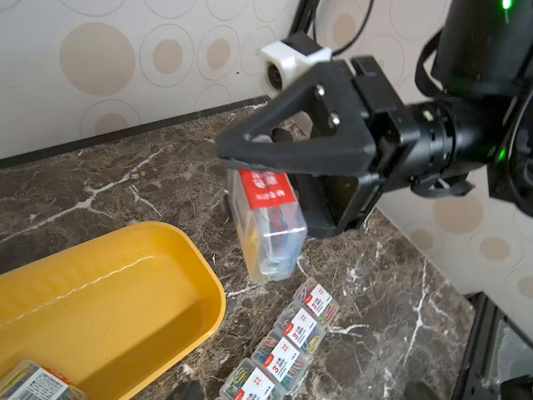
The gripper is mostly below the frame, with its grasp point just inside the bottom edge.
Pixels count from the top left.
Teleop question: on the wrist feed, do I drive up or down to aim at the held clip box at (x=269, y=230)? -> Up.
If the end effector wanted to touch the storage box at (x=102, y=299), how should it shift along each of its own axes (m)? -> Left: 0.248 m / down: 0.131 m / forward: 0.213 m.
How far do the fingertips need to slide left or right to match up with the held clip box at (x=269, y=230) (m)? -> Left: 0.016 m.
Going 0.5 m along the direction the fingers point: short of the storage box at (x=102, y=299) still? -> No.
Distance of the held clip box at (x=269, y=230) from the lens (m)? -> 0.134 m.
